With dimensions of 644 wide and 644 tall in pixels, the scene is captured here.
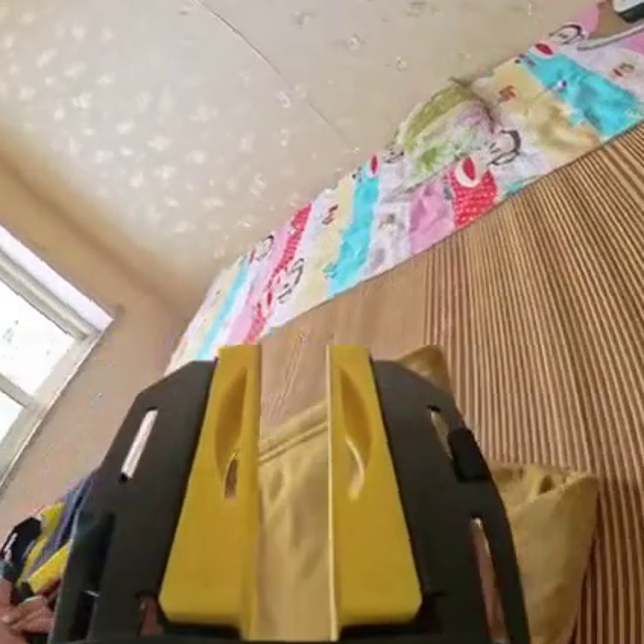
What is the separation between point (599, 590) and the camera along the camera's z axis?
0.259 meters

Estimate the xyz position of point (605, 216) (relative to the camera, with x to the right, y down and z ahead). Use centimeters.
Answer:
(40.2, -15.4, 52.6)

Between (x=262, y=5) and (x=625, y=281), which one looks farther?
(x=262, y=5)

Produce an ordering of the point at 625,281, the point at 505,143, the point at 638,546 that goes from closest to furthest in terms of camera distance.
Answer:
the point at 638,546 < the point at 625,281 < the point at 505,143

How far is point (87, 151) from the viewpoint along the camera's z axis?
1722 mm

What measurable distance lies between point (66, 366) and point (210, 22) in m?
1.657

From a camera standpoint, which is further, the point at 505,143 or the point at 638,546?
the point at 505,143

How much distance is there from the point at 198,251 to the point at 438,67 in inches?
52.60

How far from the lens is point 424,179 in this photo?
3.529ft

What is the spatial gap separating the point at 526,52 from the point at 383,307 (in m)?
1.065

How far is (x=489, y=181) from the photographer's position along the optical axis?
82.9 centimetres

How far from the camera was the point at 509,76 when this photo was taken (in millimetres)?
1122

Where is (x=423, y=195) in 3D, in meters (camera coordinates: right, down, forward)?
(0.253, -0.315, 1.026)

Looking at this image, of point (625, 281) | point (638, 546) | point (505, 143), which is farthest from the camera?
point (505, 143)

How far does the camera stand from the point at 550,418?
40.7cm

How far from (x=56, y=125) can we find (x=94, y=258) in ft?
2.365

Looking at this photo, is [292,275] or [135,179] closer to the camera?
[292,275]

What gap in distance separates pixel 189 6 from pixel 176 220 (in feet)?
3.139

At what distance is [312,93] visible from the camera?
1406mm

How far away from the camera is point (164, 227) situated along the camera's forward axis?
1.942 m

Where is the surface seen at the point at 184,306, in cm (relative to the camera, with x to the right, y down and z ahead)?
(-75.7, -9.6, 227.3)

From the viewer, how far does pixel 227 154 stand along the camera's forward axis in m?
1.629

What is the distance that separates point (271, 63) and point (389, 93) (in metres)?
0.424
